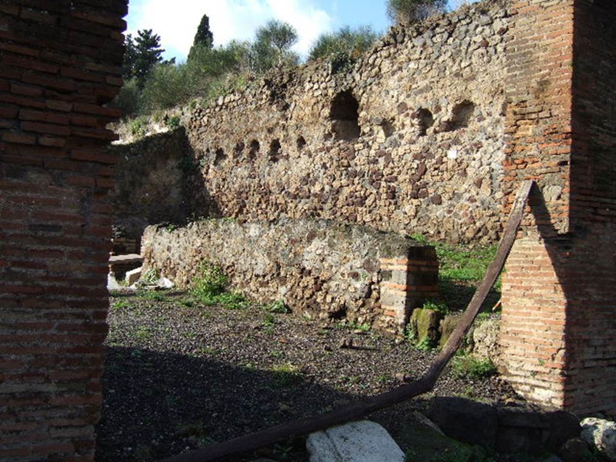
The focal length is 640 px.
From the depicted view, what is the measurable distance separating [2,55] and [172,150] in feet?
52.1

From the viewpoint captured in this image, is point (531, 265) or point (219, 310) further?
point (219, 310)

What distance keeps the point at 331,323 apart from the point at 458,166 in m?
4.78

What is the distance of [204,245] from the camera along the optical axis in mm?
11289

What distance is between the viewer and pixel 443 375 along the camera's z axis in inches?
261

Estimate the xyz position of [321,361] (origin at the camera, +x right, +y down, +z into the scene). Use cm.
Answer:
(14, 138, 678)

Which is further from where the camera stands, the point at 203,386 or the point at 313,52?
the point at 313,52

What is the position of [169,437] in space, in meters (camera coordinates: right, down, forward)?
(-0.98, 1.47, 4.57)

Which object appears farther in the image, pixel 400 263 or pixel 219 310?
pixel 219 310

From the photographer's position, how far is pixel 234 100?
17.5 m

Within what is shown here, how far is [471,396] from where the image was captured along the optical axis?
6102mm

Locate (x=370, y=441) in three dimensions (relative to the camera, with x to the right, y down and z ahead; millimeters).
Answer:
(478, 1613, 4914)

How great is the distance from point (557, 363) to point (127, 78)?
1584 inches

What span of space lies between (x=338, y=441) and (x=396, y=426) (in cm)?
72

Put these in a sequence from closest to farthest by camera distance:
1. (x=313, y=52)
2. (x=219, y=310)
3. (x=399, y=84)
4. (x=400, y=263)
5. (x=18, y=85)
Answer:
(x=18, y=85) → (x=400, y=263) → (x=219, y=310) → (x=399, y=84) → (x=313, y=52)

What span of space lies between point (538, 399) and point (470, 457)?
4.72 ft

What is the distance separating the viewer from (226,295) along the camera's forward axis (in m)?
10.4

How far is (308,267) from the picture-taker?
9.25 meters

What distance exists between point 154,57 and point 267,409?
43661 mm

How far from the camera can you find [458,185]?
11.9 meters

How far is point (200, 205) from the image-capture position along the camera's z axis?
1852 centimetres

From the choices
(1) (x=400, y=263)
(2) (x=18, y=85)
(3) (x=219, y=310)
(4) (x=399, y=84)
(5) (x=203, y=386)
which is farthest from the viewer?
(4) (x=399, y=84)

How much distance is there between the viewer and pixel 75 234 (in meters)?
3.54
